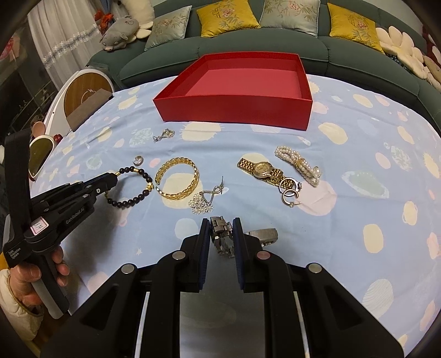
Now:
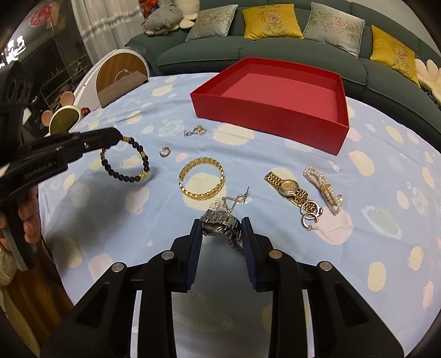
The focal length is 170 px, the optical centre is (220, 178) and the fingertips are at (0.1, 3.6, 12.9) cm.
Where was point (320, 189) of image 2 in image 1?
[294, 165]
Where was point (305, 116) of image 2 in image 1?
[269, 98]
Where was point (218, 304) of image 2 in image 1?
[218, 297]
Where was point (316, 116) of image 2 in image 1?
[279, 97]
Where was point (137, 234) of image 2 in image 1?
[126, 245]
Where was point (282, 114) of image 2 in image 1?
[246, 101]
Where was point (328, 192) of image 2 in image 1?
[303, 166]
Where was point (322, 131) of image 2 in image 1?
[287, 110]
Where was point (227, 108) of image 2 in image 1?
[191, 107]
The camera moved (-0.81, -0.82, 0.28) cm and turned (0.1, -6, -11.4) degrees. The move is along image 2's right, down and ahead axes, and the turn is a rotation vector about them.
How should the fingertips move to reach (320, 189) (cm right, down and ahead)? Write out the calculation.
In image 1: (294, 165)
Lens distortion: too large to triangulate
Depth by eye ≈ 16.4 cm
Right of the camera ≈ 11.0 cm
Down from the camera ≈ 1.2 cm
Offset = (right, down, depth) - fingertips = (11.0, 1.2, 16.4) - (0.1, 3.6, 12.9) = (10.9, -2.4, 3.5) cm
Between the fingers? no
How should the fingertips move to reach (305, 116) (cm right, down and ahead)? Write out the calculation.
In image 1: (269, 98)
Lens distortion: too large to triangulate
Depth by eye ≈ 17.8 cm
Right of the camera ≈ 10.4 cm
Down from the camera ≈ -7.6 cm
Offset = (right, down, depth) - fingertips = (10.4, -7.6, 17.8) - (0.1, 3.6, 12.9) = (10.3, -11.2, 4.9) cm
Between the fingers? no
